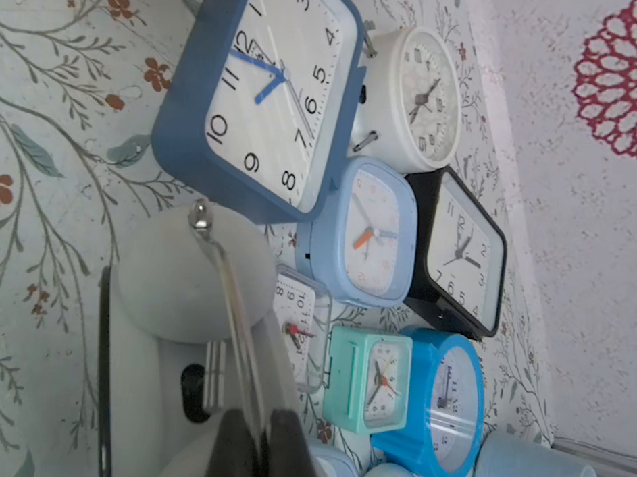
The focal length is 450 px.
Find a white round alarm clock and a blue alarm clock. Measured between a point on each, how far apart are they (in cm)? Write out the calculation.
White round alarm clock: at (409, 109), depth ≈ 33.6 cm
Blue alarm clock: at (431, 446), depth ≈ 32.5 cm
Difference in the image plane ≈ 22.8 cm
Depth difference = 33.6 − 32.5 = 1.1 cm
Distance = √(difference in the image plane² + depth difference²) = √(22.8² + 1.1²) = 22.8 cm
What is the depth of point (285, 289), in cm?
27.3
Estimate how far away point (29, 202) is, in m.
0.196
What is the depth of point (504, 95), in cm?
57.0
